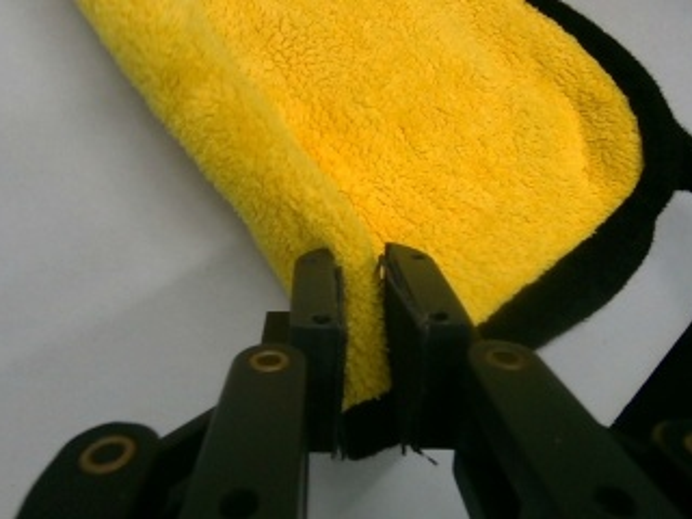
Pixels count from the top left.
### How far into the scene is the spot at pixel (435, 284), counting from the camera (inches)? Tell me briefly.
3.5 inches.

### How far is the spot at pixel (251, 78) from where the picture was taken (inches)? Tell me briefly.
5.1 inches from the camera.

### Check whether the distance from the camera to the spot at pixel (444, 459) exceeds 3 inches. Reply YES or NO.
YES

### What's the distance from my viewpoint to the spot at pixel (245, 104) (inches)? Tell me briefly.
It's roughly 4.2 inches from the lens.

### Check which of the spot at pixel (437, 390) and the spot at pixel (485, 44) is farther from the camera. Tell me briefly.
That's the spot at pixel (485, 44).

### Q: distance between the spot at pixel (245, 104) and the spot at pixel (437, 390) (inches)? Tell me briefly.
Roughly 2.9 inches.

### How far away from the viewer does the spot at pixel (154, 46) sit (inches)? Tell me briefly.
4.2 inches, roughly.

### Taking depth into account, what's the distance between the spot at pixel (435, 284) and the spot at pixel (251, 78) (inches)? Tell me briefly.
Somewhere around 3.2 inches.

